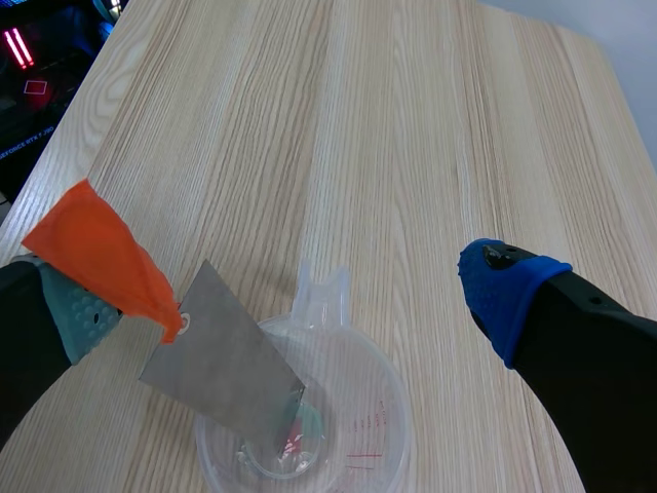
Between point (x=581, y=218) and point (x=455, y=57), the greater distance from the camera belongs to point (x=455, y=57).
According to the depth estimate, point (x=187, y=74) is 36.8 cm from the camera.
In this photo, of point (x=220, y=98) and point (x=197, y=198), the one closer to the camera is point (x=197, y=198).
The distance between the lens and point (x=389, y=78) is 42.8 cm.
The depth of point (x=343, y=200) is 34.1 cm.
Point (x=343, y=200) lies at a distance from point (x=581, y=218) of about 24.2 cm.
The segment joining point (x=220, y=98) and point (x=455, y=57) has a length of 28.4 cm.
